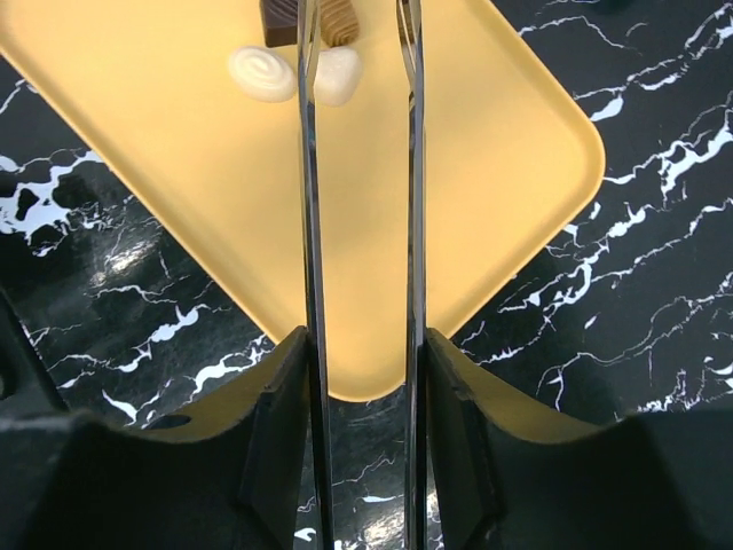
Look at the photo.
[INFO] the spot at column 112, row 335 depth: 25 cm
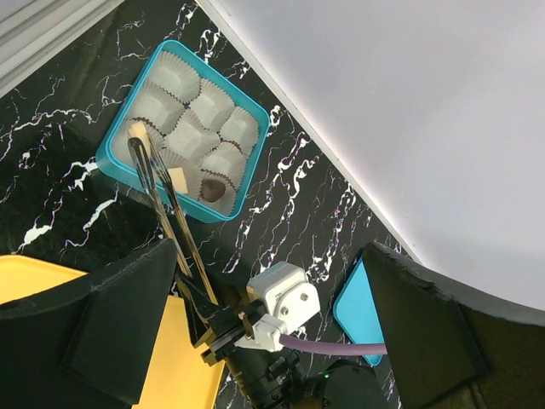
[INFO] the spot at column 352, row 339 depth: 65 cm
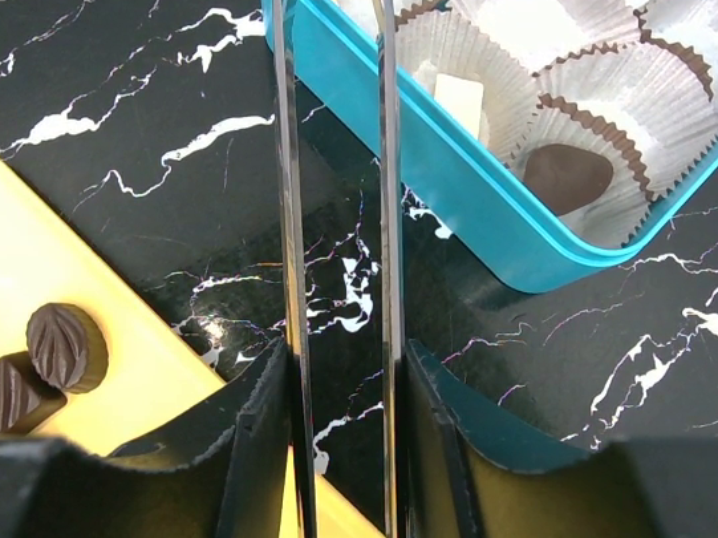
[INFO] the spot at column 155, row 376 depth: 20 cm
